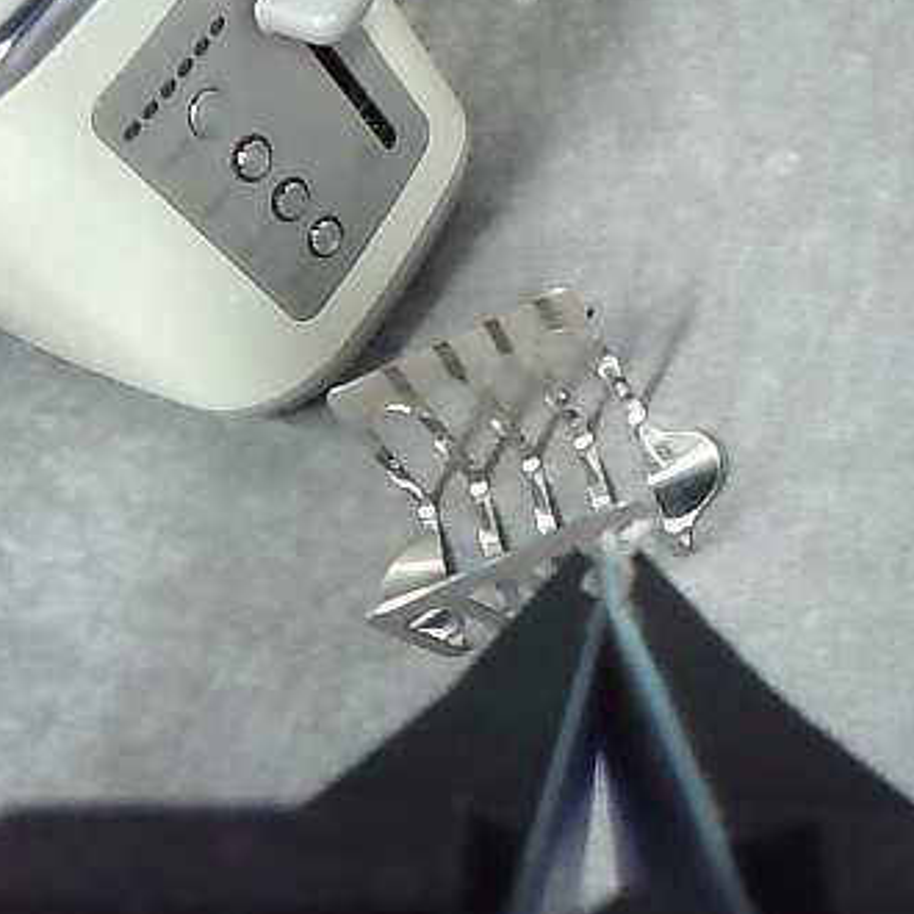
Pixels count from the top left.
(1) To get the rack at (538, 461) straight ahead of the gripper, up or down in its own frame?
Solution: down
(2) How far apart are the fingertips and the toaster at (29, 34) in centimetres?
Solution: 24.0 centimeters
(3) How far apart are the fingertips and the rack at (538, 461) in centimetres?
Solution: 27.4 centimeters
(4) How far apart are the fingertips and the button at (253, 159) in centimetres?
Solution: 26.5 centimeters
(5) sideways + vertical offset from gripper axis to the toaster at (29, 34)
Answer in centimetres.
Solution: left by 14.3 centimeters, up by 3.0 centimeters
